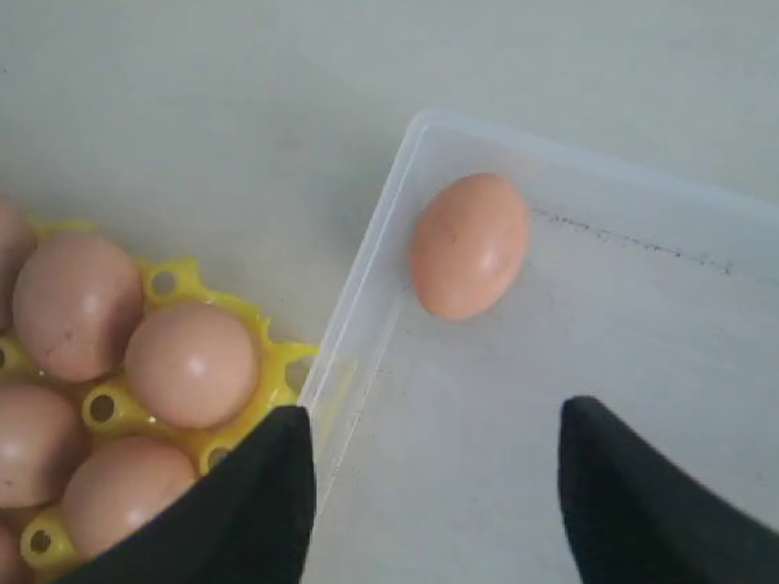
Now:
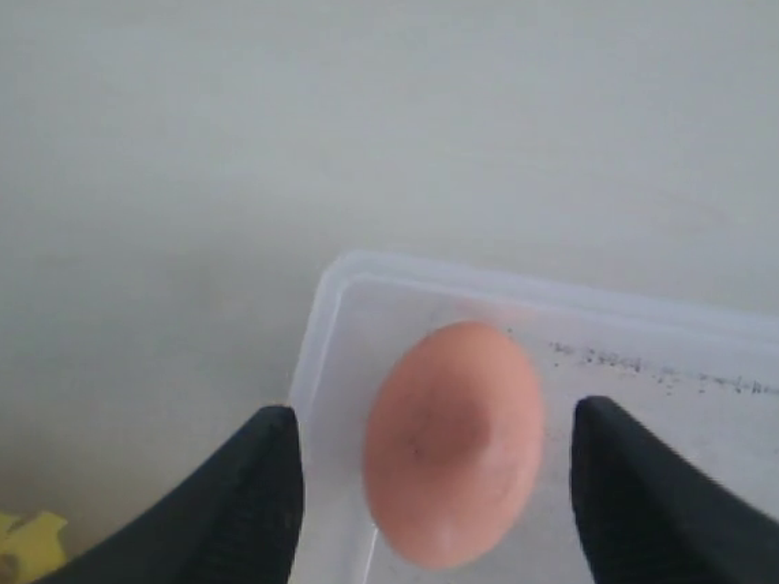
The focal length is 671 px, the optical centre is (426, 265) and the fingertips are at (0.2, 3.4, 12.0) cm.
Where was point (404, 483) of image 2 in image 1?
[438, 258]
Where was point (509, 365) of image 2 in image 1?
[515, 196]
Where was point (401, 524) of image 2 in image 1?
[430, 283]
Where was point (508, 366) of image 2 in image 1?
[514, 197]
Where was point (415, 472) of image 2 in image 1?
[446, 251]
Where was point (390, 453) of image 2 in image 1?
[431, 239]
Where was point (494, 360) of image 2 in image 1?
[505, 197]
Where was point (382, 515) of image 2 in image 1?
[418, 279]
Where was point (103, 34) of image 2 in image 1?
out of view
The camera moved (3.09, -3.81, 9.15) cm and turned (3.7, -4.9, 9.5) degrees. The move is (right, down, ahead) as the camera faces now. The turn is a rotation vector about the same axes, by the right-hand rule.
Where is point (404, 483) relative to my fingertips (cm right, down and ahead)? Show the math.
Same point in image 1: (438, 258)
Lens distortion: small
Corrected for the turn = (438, 258) rotated by (-3.7, 4.9, -9.5) degrees = (498, 295)
Parallax in y = 295 - 483 = -188 px
Pixels from centre = 295 - 265 = 30 px
Depth = (focal length × move down - pixels from centre × move ahead) / parallax = (671 × (-3.81) - 30 × 9.15) / (-188) = (-2556.51 - 274.5) / (-188) = -2831.01 / (-188) = 15.1 cm
Right of the camera = (x - centre x) × depth / focal length = (404 - 426) × 15.1 / 671 = -0.5 cm
Down from the camera = (y - centre y) × depth / focal length = (483 - 265) × 15.1 / 671 = 4.9 cm
Offset = (right, down, depth) - fingertips = (-0.5, 4.9, 15.1) - (0.2, 3.4, 12.0) = (-0.7, 1.5, 3.1) cm
If I closed now, would that point be between the fingertips? no
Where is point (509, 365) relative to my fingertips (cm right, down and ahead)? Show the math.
Same point in image 1: (515, 196)
Lens distortion: small
Corrected for the turn = (515, 196) rotated by (-3.7, 4.9, -9.5) degrees = (564, 220)
Parallax in y = 220 - 365 = -145 px
Pixels from centre = 220 - 265 = -45 px
Depth = (focal length × move down - pixels from centre × move ahead) / parallax = (671 × (-3.81) - (-45) × 9.15) / (-145) = (-2556.51 - (-411.75)) / (-145) = -2144.76 / (-145) = 14.8 cm
Right of the camera = (x - centre x) × depth / focal length = (509 - 426) × 14.8 / 671 = 1.8 cm
Down from the camera = (y - centre y) × depth / focal length = (365 - 265) × 14.8 / 671 = 2.2 cm
Offset = (right, down, depth) - fingertips = (1.8, 2.2, 14.8) - (0.2, 3.4, 12.0) = (1.6, -1.2, 2.8) cm
If I closed now, would that point be between the fingertips? no
